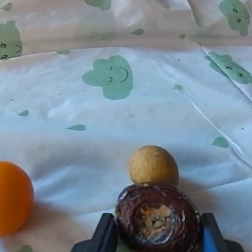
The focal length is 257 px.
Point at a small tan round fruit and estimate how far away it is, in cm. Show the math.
Location: (153, 164)
Edges: (128, 163), (177, 166)
Apparent span = sqrt((177 - 128)^2 + (166 - 163)^2) = 49 px
Actual span ≈ 2.6 cm
Depth = focal length * actual span / apparent span = 257 * 2.6 / 49 = 13.6 cm
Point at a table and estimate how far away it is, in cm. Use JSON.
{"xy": [143, 78], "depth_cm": 21.6}
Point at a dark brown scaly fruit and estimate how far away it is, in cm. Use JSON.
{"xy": [158, 223], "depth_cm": 10.7}
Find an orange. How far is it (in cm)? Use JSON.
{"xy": [0, 198], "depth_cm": 10.3}
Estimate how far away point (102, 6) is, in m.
0.249
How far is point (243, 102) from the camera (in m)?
0.209
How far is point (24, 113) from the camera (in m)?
0.176
